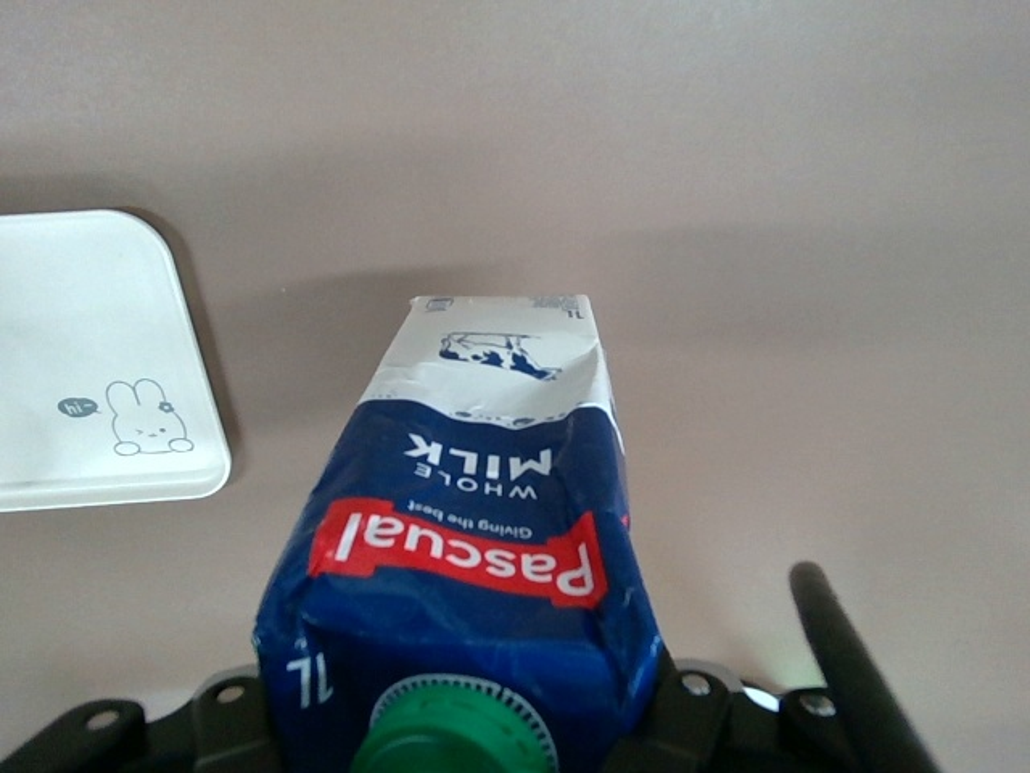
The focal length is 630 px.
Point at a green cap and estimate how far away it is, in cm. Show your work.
Position in the image: (443, 746)
Endpoints: (370, 723), (544, 723)
Size in pixels = 544 - 370 = 174 px
True size ≈ 2.7 cm
Distance from the camera = focal length · true size / size in pixels = 630 · 2.7 / 174 = 9.8 cm
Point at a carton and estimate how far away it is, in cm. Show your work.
Position in the image: (475, 533)
Endpoints: (290, 536), (630, 533)
Size in pixels = √((630 - 290)² + (536 - 533)²) = 340 px
True size ≈ 6.6 cm
Distance from the camera = focal length · true size / size in pixels = 630 · 6.6 / 340 = 12.2 cm
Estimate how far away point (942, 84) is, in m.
0.381
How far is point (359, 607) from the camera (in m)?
0.100
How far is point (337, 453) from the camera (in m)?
0.147
